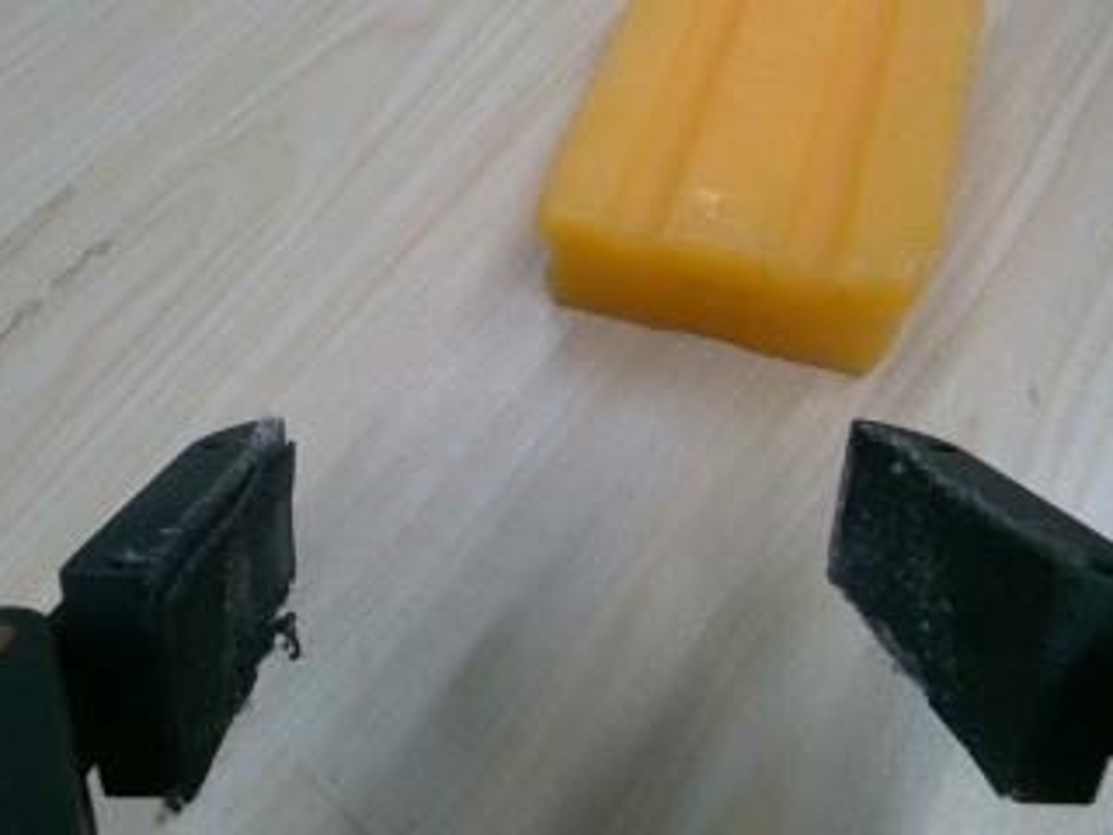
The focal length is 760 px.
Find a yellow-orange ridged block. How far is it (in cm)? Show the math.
Position in the image: (746, 200)
Opposite edges: (579, 109), (948, 194)
Apparent size = √((948 − 579)² + (194 − 109)²) = 379 px
Real size ≈ 6.9 cm
Distance = focal length × real size ÷ apparent size = 760 × 6.9 ÷ 379 = 13.8 cm
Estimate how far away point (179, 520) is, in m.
0.071
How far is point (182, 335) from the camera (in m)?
0.183
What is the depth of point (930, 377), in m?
0.148
